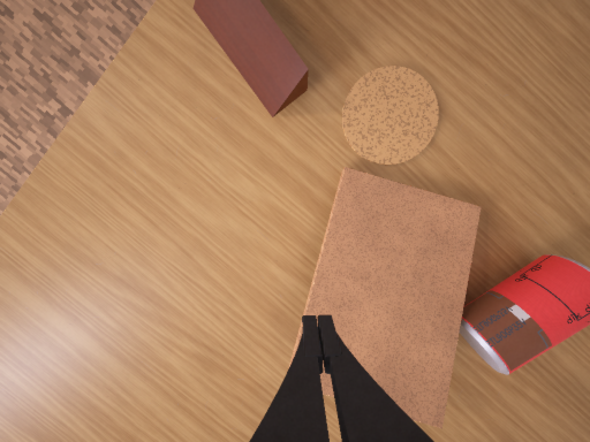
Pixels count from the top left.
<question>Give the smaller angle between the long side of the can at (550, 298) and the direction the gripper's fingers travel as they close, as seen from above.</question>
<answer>35 deg</answer>
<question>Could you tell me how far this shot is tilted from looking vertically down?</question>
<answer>6 deg</answer>
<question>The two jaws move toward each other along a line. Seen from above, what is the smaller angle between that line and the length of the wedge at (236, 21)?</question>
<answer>55 deg</answer>
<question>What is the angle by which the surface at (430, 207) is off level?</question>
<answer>15 deg</answer>
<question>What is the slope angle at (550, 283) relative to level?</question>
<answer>57 deg</answer>
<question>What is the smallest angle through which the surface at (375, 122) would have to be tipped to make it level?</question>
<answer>0 deg</answer>
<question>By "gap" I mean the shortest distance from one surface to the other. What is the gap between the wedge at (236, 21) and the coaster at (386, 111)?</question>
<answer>4.3 cm</answer>
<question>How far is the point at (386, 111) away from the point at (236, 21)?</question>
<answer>17.7 cm</answer>
